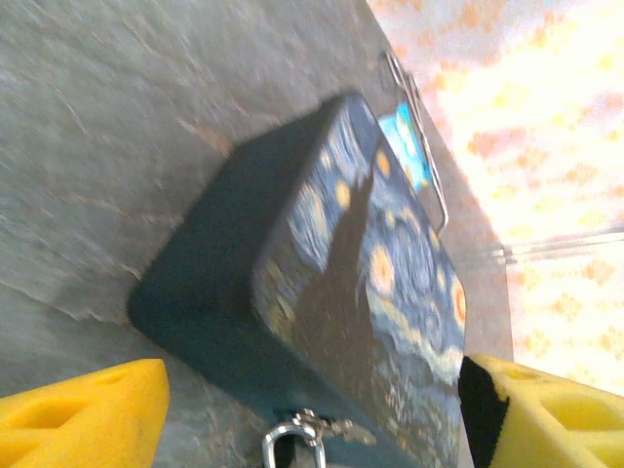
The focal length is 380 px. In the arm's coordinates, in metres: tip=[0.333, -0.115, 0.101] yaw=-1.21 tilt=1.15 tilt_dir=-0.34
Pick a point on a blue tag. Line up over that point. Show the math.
Blue tag: at (405, 146)
Where the gripper would land: (117, 371)
Error right in the image ≈ 0.254 m
Error up in the image ≈ 0.210 m
Image right, in the arm's axes = (cos(yaw), sin(yaw)) = (cos(-1.21), sin(-1.21)) = (0.353, -0.936)
Image up, in the arm's axes = (-sin(yaw), cos(yaw)) = (0.936, 0.353)
Move = error right * image right + error up * image up = 0.254 * (0.353, -0.936) + 0.210 * (0.936, 0.353) = (0.286, -0.164) m
Target = tip + move = (0.333, -0.115) + (0.286, -0.164) = (0.619, -0.279) m
Length of the move = sqrt(0.286^2 + (-0.164)^2) = 0.330 m
Lined up before the move (within 0.02 m)? 0.330 >= 0.02, so no
